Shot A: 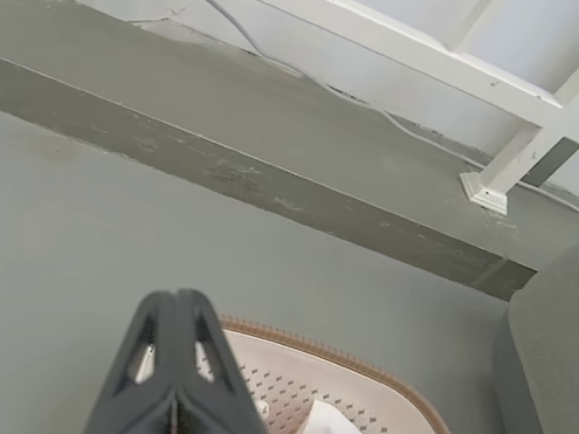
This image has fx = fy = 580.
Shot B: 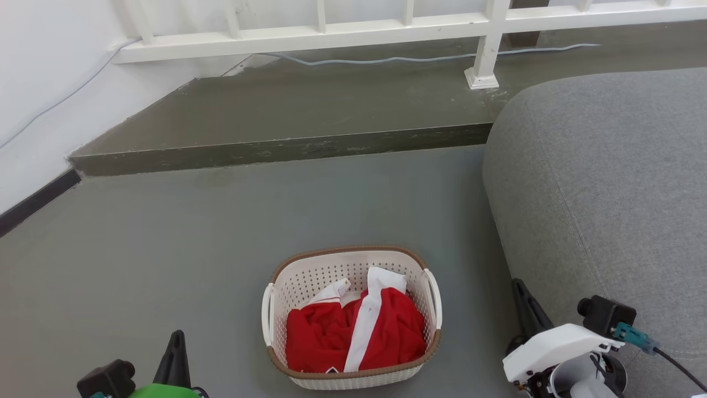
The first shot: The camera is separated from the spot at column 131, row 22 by 93.1 cm.
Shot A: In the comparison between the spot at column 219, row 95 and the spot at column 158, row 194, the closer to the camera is the spot at column 158, row 194.
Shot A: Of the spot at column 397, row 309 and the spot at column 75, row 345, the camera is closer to the spot at column 75, row 345.
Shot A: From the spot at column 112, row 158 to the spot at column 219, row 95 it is 19.9 cm.
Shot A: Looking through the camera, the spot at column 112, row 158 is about 75.7 cm away.
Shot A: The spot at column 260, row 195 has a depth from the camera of 82.1 cm.
